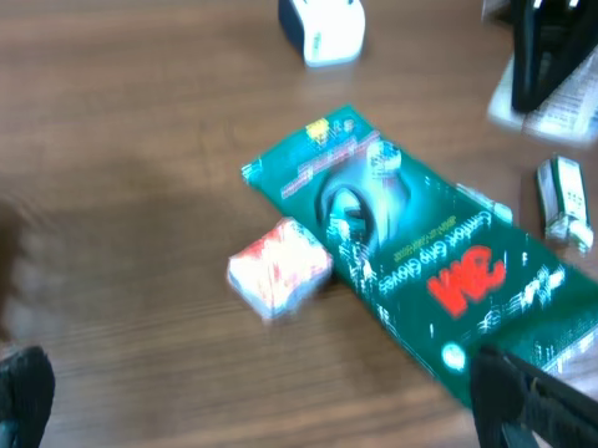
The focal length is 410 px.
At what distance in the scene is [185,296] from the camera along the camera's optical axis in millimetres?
319

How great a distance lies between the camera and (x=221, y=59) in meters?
0.538

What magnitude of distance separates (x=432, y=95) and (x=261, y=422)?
0.451 meters

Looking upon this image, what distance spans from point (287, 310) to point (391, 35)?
1.631 feet

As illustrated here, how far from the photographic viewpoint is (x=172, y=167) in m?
0.404

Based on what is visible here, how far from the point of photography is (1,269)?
0.309 metres

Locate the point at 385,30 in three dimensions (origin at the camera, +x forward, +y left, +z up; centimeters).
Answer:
(63.6, -13.2, 29.9)

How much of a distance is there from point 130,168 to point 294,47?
30.3 centimetres

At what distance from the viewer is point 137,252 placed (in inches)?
13.29

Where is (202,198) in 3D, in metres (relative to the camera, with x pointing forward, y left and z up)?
(0.384, 0.094, 0.025)

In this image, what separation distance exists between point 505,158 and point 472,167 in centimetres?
4.7

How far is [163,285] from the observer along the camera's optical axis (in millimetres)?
321

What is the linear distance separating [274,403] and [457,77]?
49.7 cm

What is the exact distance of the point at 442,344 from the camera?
278mm

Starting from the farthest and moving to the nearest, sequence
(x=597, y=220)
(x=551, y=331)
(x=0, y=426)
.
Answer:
(x=597, y=220) → (x=551, y=331) → (x=0, y=426)

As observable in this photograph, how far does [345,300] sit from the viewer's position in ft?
1.105

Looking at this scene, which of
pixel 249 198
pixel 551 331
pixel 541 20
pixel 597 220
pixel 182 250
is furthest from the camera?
pixel 597 220

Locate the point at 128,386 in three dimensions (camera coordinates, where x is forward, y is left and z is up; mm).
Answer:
(271, 119, -114)

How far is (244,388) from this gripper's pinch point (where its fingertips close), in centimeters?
20.7

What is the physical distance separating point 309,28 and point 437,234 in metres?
0.323

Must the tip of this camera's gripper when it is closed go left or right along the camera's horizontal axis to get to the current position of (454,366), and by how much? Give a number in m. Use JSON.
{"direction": "right", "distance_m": 0.109}

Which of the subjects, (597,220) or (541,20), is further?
(597,220)

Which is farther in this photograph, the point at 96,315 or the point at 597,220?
the point at 597,220

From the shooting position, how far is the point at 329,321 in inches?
12.71

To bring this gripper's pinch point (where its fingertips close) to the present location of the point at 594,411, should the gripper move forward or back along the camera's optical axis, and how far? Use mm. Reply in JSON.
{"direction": "back", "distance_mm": 24}

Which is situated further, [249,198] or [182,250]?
[249,198]

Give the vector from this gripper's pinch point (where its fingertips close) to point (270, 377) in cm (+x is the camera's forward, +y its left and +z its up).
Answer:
(19.5, 1.1, -7.7)
